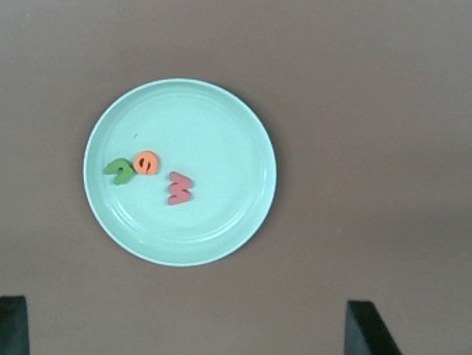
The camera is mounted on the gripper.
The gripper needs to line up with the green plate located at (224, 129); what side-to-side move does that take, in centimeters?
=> 1.2 centimeters to the right
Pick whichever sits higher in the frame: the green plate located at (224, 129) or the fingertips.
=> the green plate located at (224, 129)
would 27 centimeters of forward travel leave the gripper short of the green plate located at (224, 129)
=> yes
